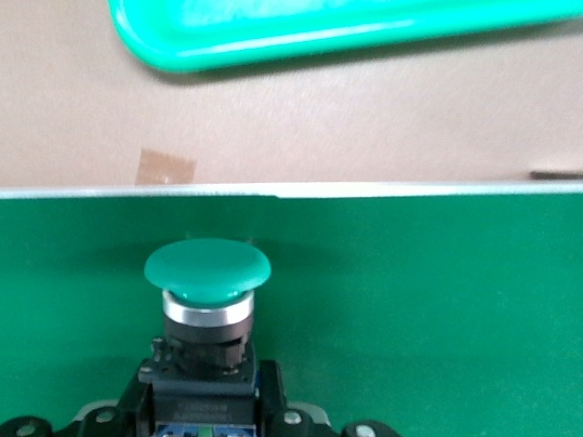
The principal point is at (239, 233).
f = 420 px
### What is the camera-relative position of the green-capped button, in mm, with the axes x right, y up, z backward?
-10, -12, -131

